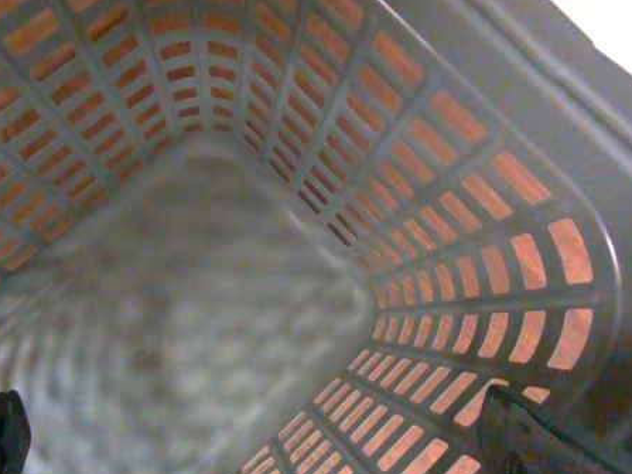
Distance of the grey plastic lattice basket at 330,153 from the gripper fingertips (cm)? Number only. 22.7
